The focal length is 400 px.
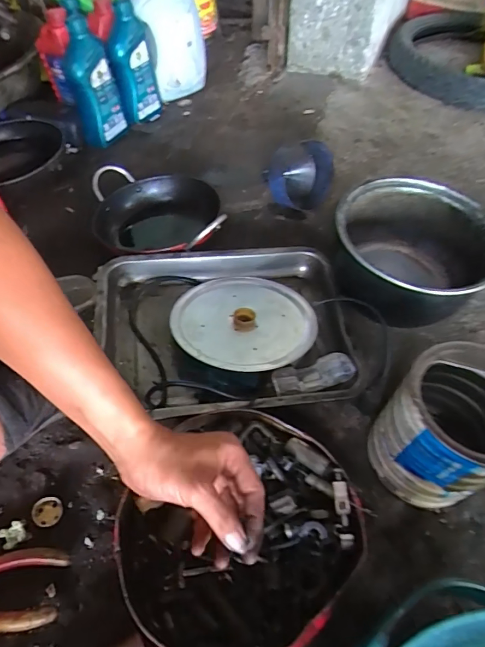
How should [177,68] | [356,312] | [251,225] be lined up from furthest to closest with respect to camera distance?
[177,68], [251,225], [356,312]

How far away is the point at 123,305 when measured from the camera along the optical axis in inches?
24.47

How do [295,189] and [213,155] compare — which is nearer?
[295,189]

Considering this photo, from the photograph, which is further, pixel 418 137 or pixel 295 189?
pixel 418 137

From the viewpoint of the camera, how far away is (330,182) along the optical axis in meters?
0.745

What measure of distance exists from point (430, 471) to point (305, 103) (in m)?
0.910

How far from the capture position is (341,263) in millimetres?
639

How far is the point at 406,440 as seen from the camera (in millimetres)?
404

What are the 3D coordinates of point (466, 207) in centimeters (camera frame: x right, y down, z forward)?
(33.4, -17.4, 60.5)

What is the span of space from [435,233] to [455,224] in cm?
3.4

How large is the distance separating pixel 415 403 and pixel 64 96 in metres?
1.056

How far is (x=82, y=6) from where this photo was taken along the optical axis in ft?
2.962

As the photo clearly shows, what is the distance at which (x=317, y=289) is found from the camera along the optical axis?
2.195 feet

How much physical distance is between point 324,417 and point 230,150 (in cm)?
62.3

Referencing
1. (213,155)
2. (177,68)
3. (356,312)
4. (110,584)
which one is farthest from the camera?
(177,68)

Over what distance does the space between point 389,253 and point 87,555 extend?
0.629 metres

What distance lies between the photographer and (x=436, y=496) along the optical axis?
43.7cm

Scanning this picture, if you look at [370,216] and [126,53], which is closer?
[370,216]

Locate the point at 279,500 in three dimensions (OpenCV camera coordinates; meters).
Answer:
(0.040, 0.189, 0.434)

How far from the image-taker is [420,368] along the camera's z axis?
1.327 feet

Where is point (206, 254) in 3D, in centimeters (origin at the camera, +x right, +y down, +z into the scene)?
(-5.6, -10.7, 63.3)

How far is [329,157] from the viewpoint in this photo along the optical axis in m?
0.731

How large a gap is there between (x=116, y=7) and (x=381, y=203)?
2.339 ft
